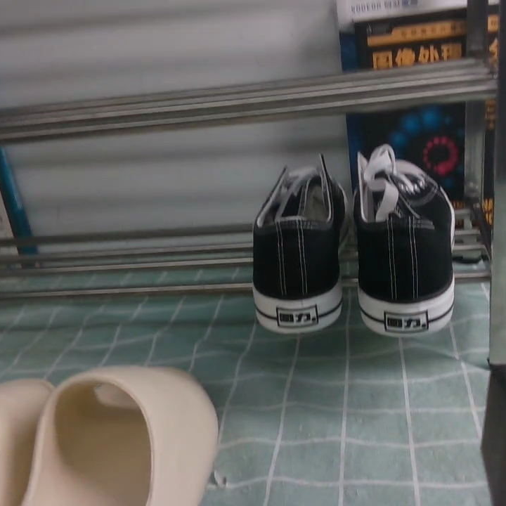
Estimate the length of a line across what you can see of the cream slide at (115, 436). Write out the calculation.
True size ≈ 12.3 cm
Endpoints: (37, 436), (216, 436)
Size in the image = 216 - 37 = 179 px
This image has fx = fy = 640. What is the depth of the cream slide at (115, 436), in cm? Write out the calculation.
Distance from the camera = focal length * true size / size in the image = 640 * 12.3 / 179 = 44.0 cm
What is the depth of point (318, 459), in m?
0.449
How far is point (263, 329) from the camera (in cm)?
63.9
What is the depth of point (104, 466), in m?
0.453
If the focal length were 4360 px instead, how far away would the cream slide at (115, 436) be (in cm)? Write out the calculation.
Distance from the camera = focal length * true size / size in the image = 4360 * 12.3 / 179 = 299.6 cm
